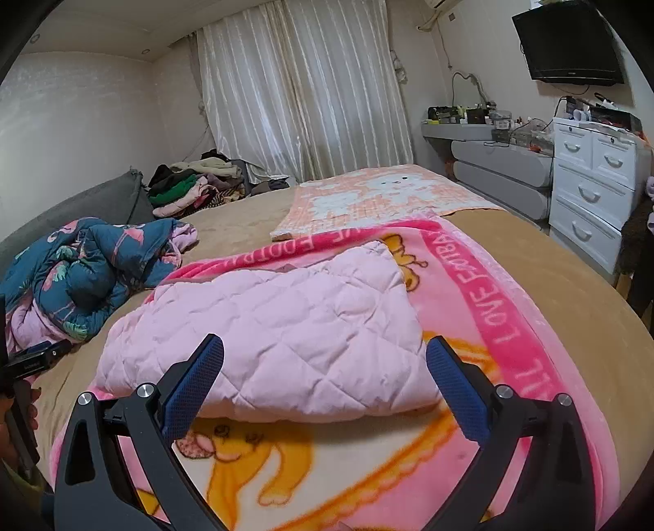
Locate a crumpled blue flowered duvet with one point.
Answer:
(81, 265)

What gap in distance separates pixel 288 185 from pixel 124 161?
176.8 centimetres

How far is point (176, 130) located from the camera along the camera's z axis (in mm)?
2313

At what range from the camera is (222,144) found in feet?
7.766

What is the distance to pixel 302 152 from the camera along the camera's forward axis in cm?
244.8

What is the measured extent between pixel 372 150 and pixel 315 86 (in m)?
0.956

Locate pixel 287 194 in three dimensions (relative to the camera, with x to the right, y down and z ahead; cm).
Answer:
(-23.1, -44.7, 147.0)

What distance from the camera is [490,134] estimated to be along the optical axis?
5.035 feet

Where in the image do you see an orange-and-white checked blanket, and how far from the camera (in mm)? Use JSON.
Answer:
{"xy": [376, 192], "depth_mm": 1067}

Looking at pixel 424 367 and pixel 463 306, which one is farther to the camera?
pixel 463 306

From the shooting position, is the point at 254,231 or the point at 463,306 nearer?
the point at 463,306

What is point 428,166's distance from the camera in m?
2.585

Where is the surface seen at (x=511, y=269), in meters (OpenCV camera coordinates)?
(0.378, 0.003, 0.404)

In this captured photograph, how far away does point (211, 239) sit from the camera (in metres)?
1.088

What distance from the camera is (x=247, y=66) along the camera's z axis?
1950 mm

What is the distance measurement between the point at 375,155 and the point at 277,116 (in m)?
1.150

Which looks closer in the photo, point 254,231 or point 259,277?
point 259,277

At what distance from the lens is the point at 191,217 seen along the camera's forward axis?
1697 mm

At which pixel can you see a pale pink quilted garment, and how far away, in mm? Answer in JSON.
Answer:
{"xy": [278, 330], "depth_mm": 287}

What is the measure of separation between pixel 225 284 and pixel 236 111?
2.670 metres
